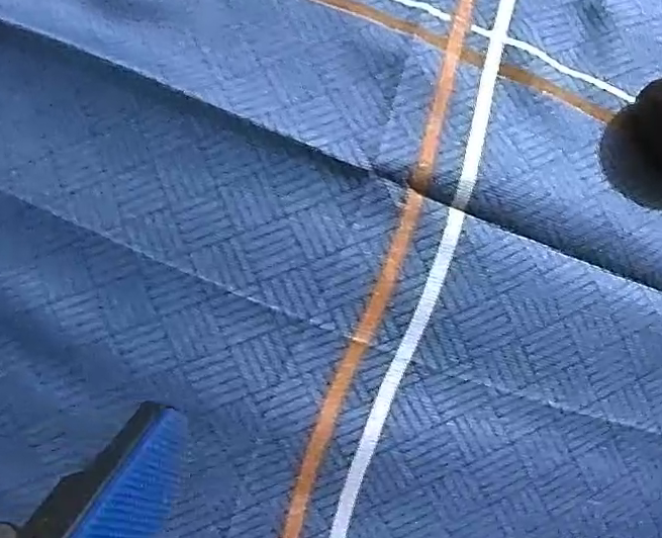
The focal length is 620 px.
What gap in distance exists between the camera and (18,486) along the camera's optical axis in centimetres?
12.2

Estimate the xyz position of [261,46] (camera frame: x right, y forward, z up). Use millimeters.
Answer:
(-17, 131, 49)

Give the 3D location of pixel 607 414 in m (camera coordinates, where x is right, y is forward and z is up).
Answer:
(0.062, 0.129, -0.034)

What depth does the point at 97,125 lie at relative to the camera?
128mm

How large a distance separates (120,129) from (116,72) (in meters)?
0.01

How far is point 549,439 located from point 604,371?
2.0 centimetres

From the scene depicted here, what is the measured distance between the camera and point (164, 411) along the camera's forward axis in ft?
0.36

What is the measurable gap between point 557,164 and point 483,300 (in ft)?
0.12

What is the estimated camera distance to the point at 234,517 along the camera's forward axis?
0.12m

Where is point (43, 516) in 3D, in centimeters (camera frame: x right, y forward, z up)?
(-4.3, 7.9, -3.6)

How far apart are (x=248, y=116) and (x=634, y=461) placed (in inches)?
4.64

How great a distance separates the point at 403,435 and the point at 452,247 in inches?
1.62

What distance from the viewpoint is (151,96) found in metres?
0.13

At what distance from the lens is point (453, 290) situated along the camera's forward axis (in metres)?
0.13

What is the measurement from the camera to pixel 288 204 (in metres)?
0.13

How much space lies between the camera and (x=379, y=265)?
12.9cm

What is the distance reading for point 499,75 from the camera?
0.437 feet

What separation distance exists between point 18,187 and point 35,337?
1.29 inches
